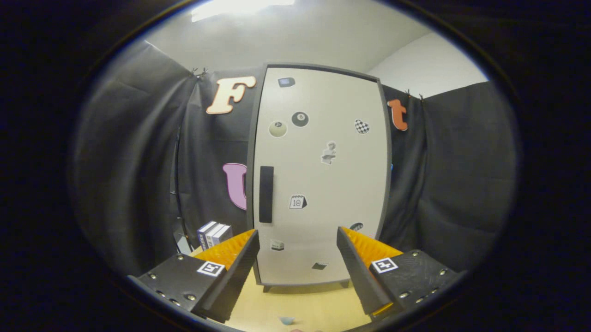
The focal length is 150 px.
If I'm looking through this camera, how far away is the black vertical handle @ 266,194 (cm)? No need to be exact. Say it as you would aloud. thirty-two centimetres
Report the depth value at the tall white cabinet @ 318,175. Measure in cm. No need to be exact. Say it as you would aloud. thirty-four centimetres
Give me the depth of the spot at 314,237. Measure in cm. No need to be exact. Say it as you would aloud. thirty-six centimetres
